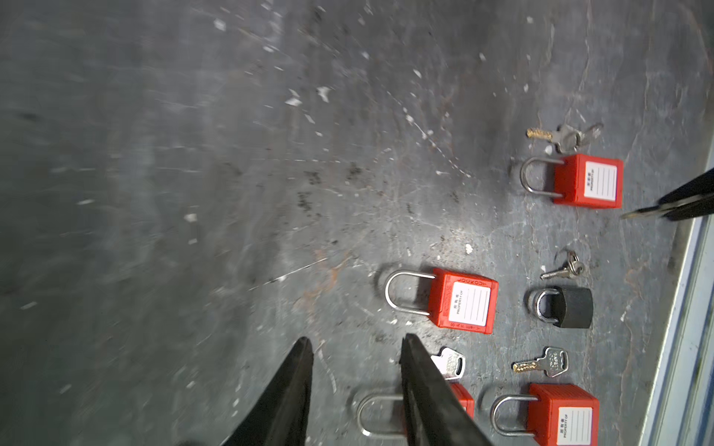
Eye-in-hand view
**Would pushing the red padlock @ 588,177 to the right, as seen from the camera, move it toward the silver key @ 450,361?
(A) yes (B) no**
(B)

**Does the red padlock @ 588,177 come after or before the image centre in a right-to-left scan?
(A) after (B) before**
(B)

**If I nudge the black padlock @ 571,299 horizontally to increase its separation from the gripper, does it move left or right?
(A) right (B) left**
(A)

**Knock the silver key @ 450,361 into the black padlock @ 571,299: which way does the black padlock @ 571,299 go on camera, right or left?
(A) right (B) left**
(A)

